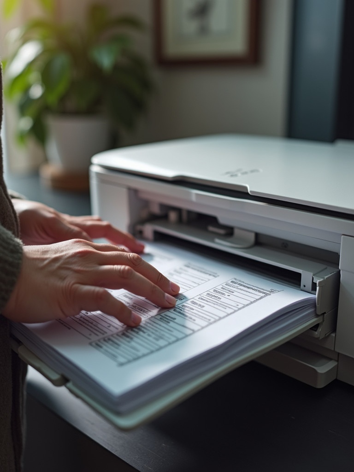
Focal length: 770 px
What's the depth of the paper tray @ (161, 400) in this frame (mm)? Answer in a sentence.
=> The depth of the paper tray @ (161, 400) is 688mm.
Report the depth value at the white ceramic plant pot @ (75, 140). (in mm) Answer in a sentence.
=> The estimated depth of the white ceramic plant pot @ (75, 140) from the camera is 1783mm.
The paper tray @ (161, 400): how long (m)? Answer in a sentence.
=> Taking its longest dimension, the paper tray @ (161, 400) measures about 0.273m.
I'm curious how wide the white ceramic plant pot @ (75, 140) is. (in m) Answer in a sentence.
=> The white ceramic plant pot @ (75, 140) measures 0.161m across.
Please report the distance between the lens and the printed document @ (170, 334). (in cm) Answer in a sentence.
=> The depth of the printed document @ (170, 334) is 75.5cm.
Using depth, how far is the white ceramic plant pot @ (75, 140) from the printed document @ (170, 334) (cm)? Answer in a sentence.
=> The distance separating the white ceramic plant pot @ (75, 140) and the printed document @ (170, 334) is roughly 110.0cm.
